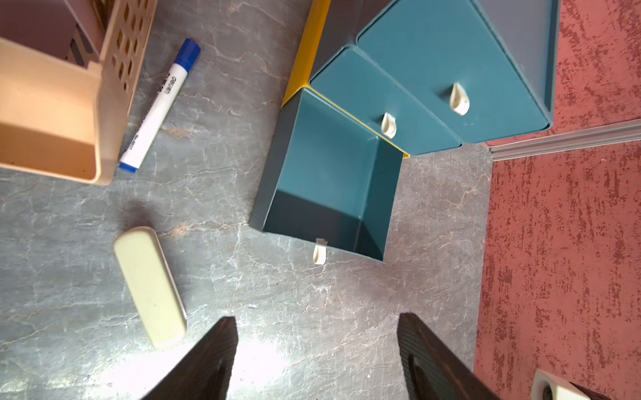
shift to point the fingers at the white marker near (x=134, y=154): 174 millimeters left, 26 millimeters up
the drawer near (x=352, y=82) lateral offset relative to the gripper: 34 millimeters right
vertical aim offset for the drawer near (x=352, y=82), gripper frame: 84 millimeters up
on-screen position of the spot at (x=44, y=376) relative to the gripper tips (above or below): below
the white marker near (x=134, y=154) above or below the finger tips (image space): above
